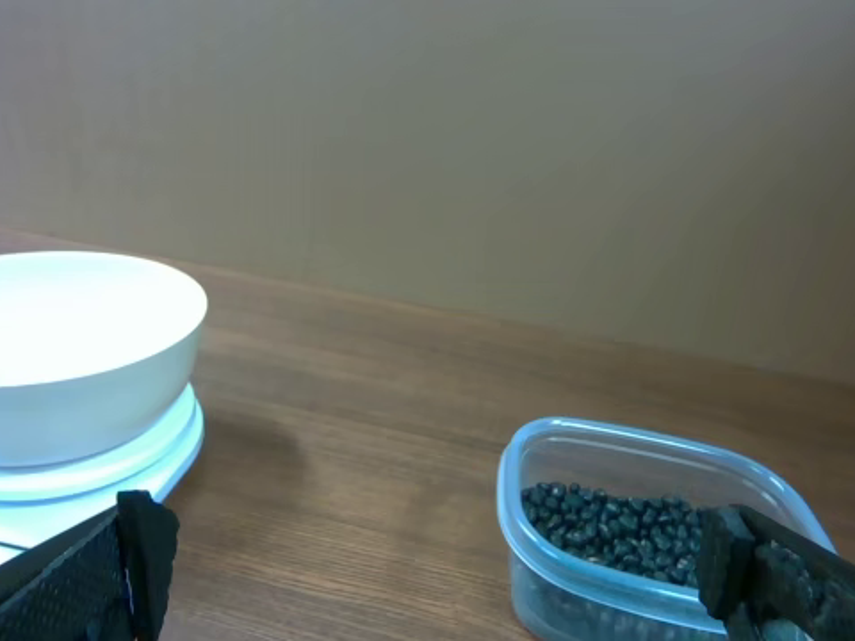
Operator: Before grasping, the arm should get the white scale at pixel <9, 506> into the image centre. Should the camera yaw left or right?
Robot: left
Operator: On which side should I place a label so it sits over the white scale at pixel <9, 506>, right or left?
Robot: left
